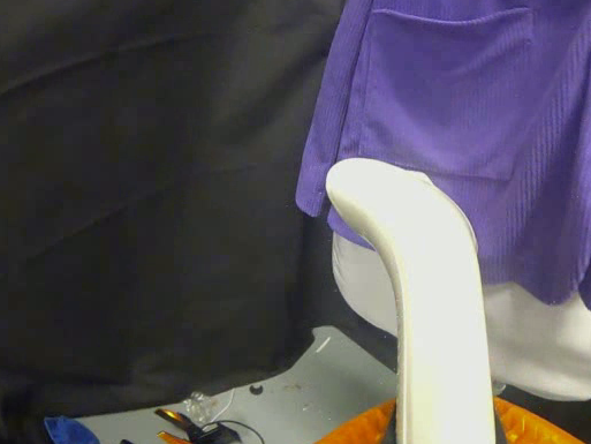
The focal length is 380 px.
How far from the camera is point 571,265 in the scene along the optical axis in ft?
0.51

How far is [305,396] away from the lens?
48.98 inches

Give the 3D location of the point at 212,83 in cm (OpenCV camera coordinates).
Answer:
(-19.9, -32.3, 74.3)

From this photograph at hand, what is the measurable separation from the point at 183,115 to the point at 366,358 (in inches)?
42.45

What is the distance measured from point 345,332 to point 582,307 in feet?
3.85

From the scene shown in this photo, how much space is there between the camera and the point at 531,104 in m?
0.18

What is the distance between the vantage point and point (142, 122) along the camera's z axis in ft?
2.38

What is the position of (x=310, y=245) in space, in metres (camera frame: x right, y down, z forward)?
(0.041, 0.073, 1.070)

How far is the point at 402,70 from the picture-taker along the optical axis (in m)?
0.23

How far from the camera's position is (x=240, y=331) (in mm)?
1150

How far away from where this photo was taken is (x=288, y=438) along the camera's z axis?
1.17 metres

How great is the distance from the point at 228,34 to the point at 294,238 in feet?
2.02

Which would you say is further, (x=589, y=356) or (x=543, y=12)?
(x=589, y=356)

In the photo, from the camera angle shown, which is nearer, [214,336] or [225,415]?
[214,336]

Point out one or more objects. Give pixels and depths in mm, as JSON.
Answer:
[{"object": "garment steamer", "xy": [432, 354], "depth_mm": 102}, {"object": "purple corduroy jacket", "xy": [570, 77], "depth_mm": 149}, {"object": "white garment", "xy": [553, 348], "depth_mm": 215}]

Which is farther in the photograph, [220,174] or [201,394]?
[201,394]

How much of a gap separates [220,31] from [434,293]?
0.78 m

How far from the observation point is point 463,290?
11.4 centimetres
